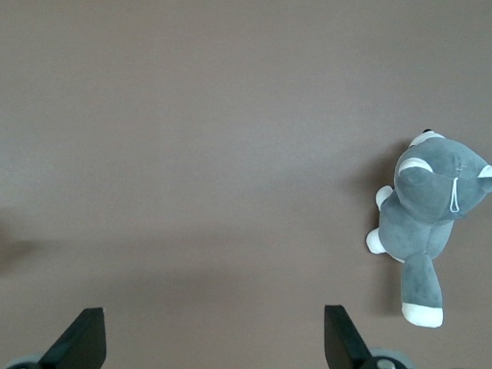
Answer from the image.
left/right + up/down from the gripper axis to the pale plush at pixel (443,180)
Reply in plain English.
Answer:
In its own frame, the gripper should go toward the pale plush at pixel (443,180) by 27.3 centimeters right and 2.0 centimeters up.
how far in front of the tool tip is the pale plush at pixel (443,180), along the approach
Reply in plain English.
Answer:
The along-axis distance from the fingertips to the pale plush at pixel (443,180) works out to 30.8 centimeters.
